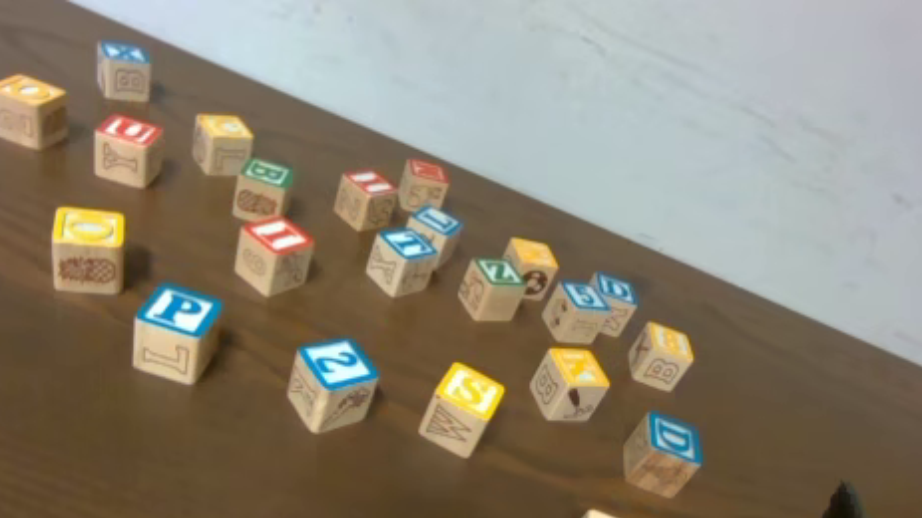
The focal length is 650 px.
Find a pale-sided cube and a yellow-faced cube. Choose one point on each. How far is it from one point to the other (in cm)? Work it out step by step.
Pale-sided cube: at (335, 375), depth ≈ 29.8 cm
Yellow-faced cube: at (468, 395), depth ≈ 31.9 cm
Difference across the image ≈ 6.2 cm
Depth difference = 31.9 − 29.8 = 2.1 cm
Total distance = √(difference across the image² + depth difference²) = √(6.2² + 2.1²) = 6.5 cm
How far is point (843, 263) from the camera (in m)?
0.589
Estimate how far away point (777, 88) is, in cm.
51.9
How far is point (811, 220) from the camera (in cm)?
57.3
